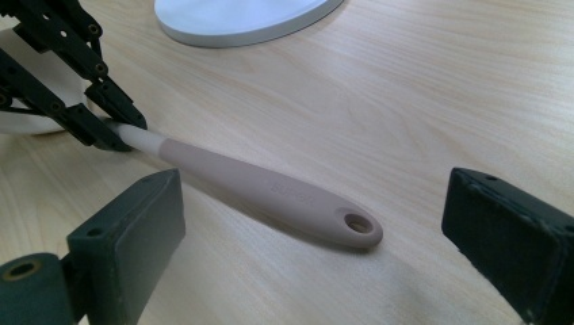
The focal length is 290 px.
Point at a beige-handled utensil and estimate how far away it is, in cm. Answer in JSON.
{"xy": [271, 194], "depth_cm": 14.5}
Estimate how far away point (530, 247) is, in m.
0.06
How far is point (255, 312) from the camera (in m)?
0.13
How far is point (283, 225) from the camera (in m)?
0.15
